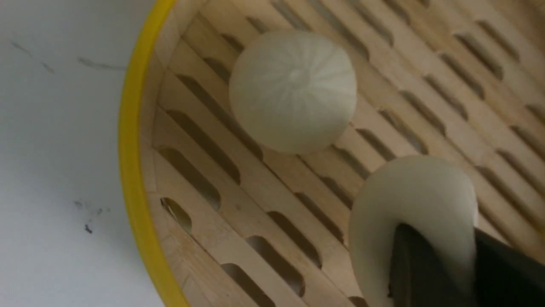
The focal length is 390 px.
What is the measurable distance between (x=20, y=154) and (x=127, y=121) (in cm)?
9.1

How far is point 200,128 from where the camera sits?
166mm

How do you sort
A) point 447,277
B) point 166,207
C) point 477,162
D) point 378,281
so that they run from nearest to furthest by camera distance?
point 447,277, point 378,281, point 166,207, point 477,162

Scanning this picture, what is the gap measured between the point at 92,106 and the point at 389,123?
0.143 metres

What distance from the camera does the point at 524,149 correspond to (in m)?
0.184

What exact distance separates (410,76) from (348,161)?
0.168 ft

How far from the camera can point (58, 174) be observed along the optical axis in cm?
18.3

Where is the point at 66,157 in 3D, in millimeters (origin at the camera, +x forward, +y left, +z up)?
(185, 102, 1)

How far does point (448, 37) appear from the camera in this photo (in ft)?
0.617

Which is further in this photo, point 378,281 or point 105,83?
point 105,83

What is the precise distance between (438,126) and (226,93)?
0.324ft

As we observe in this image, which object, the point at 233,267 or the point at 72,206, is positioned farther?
the point at 72,206

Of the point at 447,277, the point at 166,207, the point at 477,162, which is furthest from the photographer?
the point at 477,162

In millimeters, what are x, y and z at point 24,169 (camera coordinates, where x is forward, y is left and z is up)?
(182, 120, -4)

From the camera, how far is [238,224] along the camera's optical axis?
6.38 inches

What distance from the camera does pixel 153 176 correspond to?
15.9 centimetres

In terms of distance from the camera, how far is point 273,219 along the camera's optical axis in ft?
0.543

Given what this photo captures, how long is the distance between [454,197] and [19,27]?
212mm

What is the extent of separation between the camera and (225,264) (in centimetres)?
16.0

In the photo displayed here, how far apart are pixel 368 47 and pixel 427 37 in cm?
3.0

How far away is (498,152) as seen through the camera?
18.5cm

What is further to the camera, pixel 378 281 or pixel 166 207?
pixel 166 207

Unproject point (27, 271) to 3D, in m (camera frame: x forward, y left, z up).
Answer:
(0.175, 0.114, -0.050)
